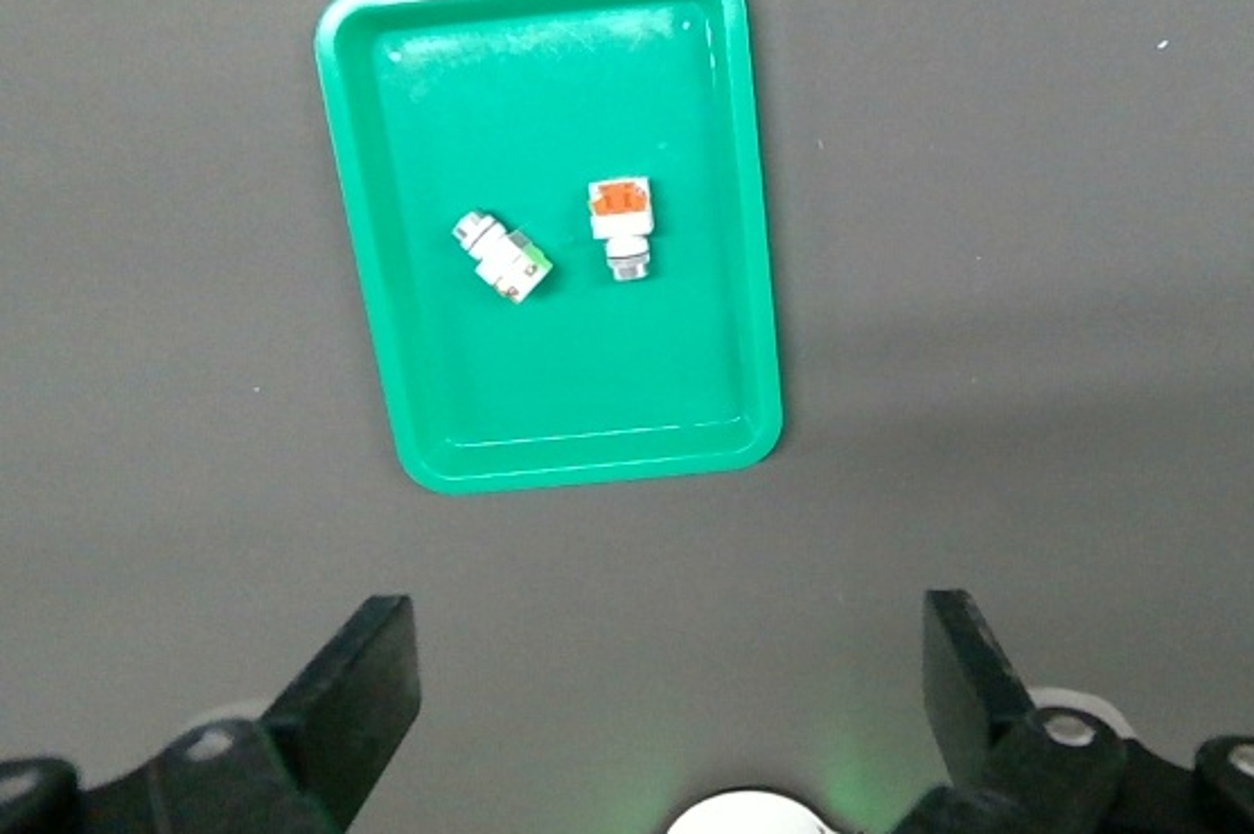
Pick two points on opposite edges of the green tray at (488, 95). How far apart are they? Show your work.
True size ≈ 26.4 cm
Opposite edges: (354, 247), (762, 206)
Size in the image = √((762 - 354)² + (247 - 206)²) = 410 px
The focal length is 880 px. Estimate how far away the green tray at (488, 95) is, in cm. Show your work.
Distance from the camera = focal length × true size / size in the image = 880 × 26.4 / 410 = 56.7 cm
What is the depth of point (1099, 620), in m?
0.66
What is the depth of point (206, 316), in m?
0.60
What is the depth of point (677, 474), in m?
0.60
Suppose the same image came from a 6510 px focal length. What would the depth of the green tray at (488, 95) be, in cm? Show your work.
Distance from the camera = focal length × true size / size in the image = 6510 × 26.4 / 410 = 419.2 cm
